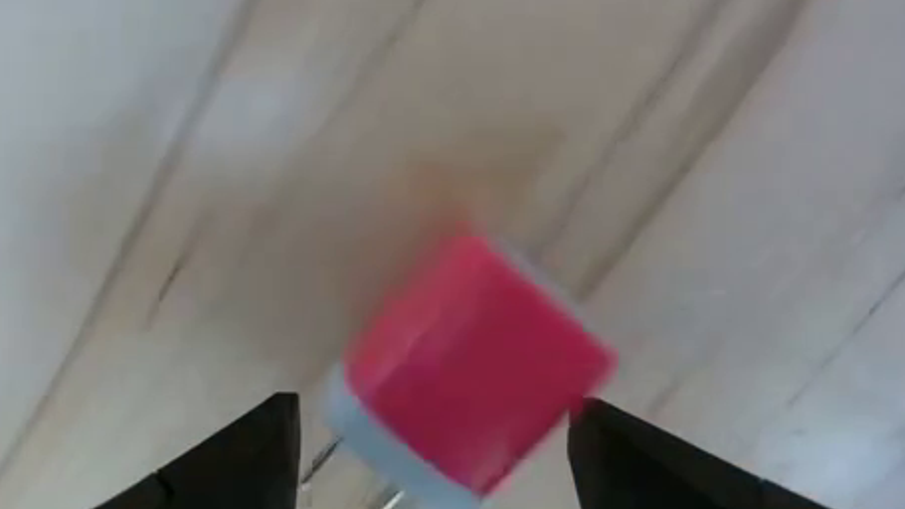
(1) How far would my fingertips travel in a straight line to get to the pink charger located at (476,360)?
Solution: 19 mm
